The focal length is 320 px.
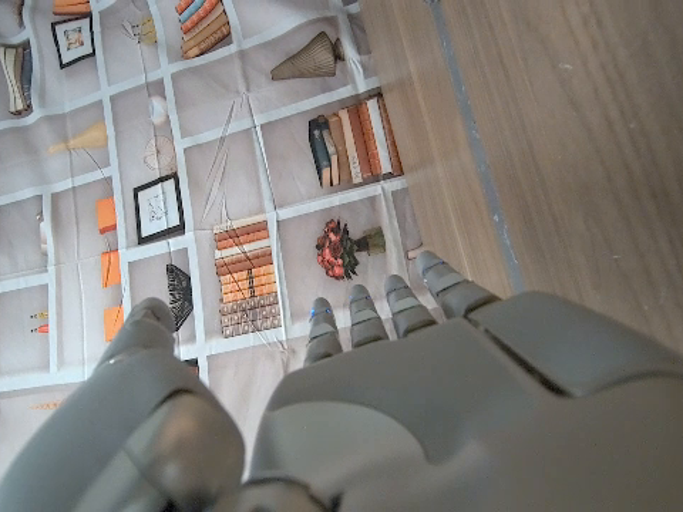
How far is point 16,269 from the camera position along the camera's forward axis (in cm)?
57.4

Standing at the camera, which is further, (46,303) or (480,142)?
(46,303)

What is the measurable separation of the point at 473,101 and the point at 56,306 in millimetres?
741

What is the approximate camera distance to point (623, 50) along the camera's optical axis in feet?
0.427

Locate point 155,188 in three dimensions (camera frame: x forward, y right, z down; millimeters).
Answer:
(575, -356, -118)

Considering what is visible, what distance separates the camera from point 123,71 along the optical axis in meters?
0.619

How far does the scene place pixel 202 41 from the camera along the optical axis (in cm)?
61.2

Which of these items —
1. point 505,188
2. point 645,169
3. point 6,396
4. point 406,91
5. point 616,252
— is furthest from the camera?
point 6,396

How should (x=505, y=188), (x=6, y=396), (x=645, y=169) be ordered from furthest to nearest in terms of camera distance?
(x=6, y=396) > (x=505, y=188) > (x=645, y=169)

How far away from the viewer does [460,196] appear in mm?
320

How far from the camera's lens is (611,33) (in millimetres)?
134

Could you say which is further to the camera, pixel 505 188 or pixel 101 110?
pixel 101 110

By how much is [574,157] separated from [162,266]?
1.930ft

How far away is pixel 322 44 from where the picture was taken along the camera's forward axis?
582 mm

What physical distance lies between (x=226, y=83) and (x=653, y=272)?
648mm

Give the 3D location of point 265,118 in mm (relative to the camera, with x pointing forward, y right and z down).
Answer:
(577, -142, -232)

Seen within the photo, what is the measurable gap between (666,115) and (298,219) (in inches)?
18.28

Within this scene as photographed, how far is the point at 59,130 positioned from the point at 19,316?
1.177ft

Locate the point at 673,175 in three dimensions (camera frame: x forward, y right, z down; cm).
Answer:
(12.4, 11.5, -2.5)

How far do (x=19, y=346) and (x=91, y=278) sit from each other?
0.624 ft

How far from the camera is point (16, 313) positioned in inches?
22.03

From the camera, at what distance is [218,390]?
512 millimetres

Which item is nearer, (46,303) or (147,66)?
(46,303)
